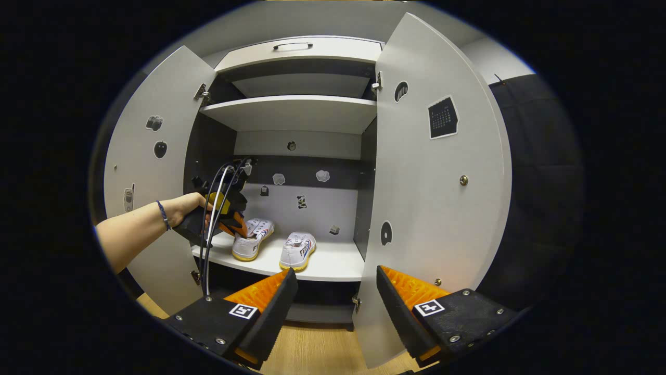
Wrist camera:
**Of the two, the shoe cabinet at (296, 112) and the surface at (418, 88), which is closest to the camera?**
The surface at (418, 88)

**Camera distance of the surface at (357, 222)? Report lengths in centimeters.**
57.1 cm

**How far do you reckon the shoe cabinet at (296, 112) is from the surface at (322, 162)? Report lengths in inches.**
9.2 in

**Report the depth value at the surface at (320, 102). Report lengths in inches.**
13.5 in

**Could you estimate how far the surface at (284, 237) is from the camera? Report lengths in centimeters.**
57.1 cm

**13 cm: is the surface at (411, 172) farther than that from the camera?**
Yep

